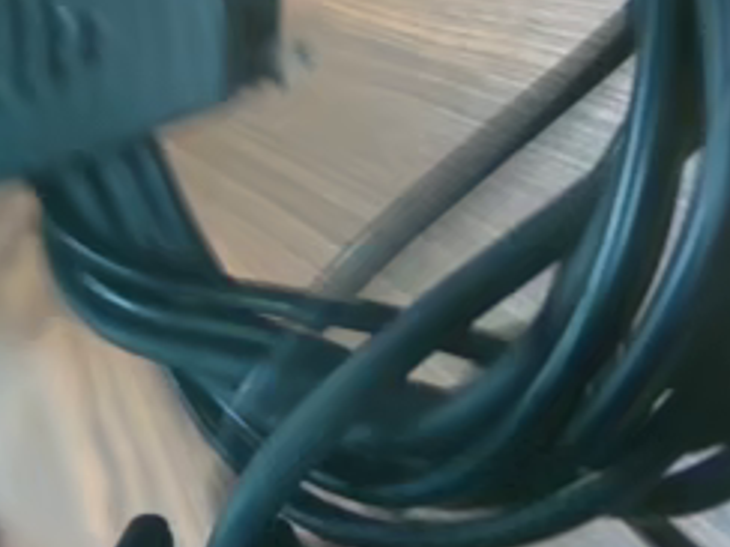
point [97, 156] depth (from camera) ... 11.3 centimetres
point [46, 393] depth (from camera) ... 56.9 centimetres
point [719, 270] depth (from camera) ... 8.5 centimetres
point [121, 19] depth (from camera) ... 10.5 centimetres
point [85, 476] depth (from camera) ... 48.9 centimetres
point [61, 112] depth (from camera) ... 10.9 centimetres
